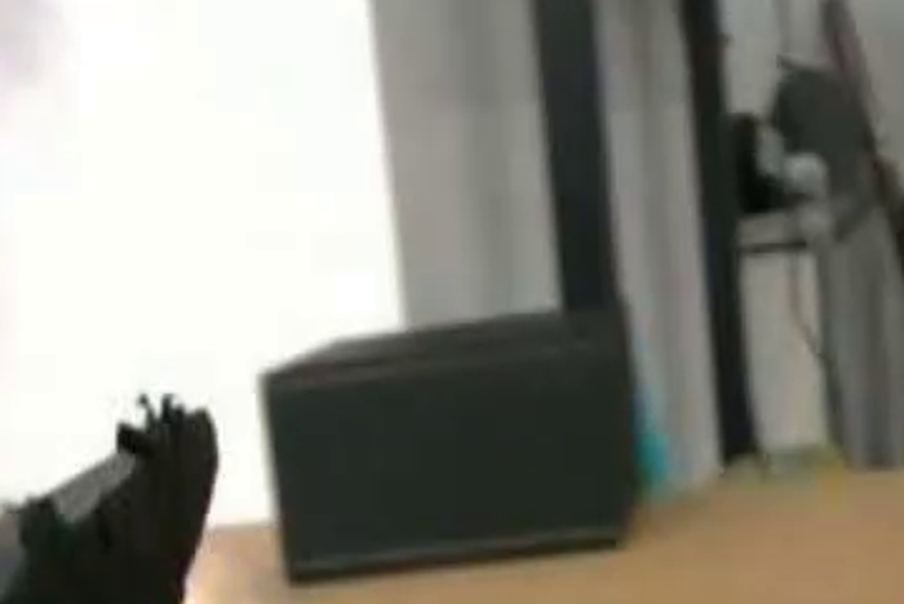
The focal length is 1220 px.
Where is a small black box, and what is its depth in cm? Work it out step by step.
Pixel: (469, 437)
Edges: (272, 463), (635, 422)
Span in pixels = √((635 - 272)² + (463 - 422)²) = 365 px
Actual span ≈ 21.2 cm
Depth = focal length · actual span / span in pixels = 1220 · 21.2 / 365 = 70.9 cm
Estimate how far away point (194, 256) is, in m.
0.88
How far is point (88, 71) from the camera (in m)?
0.88
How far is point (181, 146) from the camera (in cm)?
87.0
